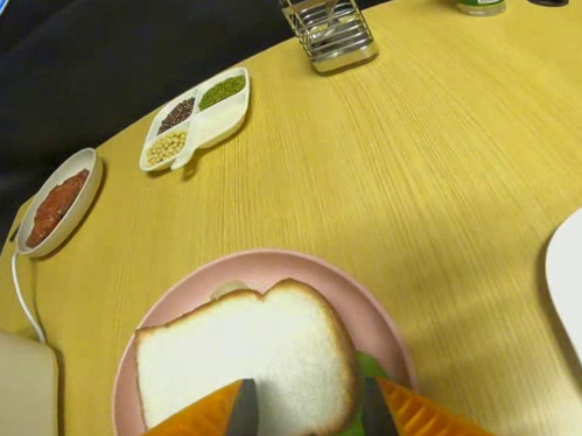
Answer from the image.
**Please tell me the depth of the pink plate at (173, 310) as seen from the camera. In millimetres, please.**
around 250 millimetres

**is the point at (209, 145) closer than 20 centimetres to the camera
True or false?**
false

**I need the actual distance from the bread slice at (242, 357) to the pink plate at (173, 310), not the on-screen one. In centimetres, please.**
around 8.1 centimetres

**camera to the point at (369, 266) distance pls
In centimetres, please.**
around 23.1 centimetres

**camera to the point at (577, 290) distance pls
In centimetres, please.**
around 15.2 centimetres

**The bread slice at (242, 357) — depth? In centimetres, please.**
around 19.3 centimetres

